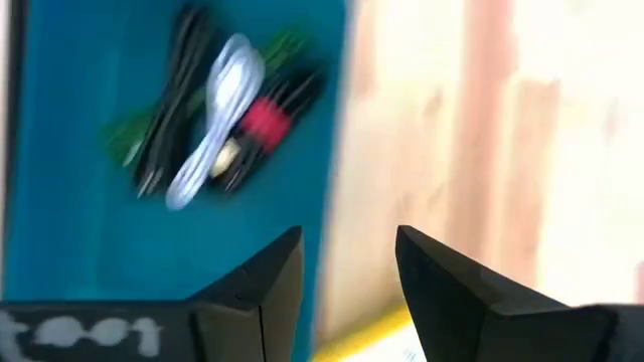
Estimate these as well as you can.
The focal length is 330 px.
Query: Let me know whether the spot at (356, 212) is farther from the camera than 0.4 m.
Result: no
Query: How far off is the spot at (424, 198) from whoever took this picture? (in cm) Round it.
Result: 26 cm
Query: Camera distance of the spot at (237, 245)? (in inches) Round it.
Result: 10 in
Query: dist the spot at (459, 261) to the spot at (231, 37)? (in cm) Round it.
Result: 23 cm
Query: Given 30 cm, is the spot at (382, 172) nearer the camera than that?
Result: yes
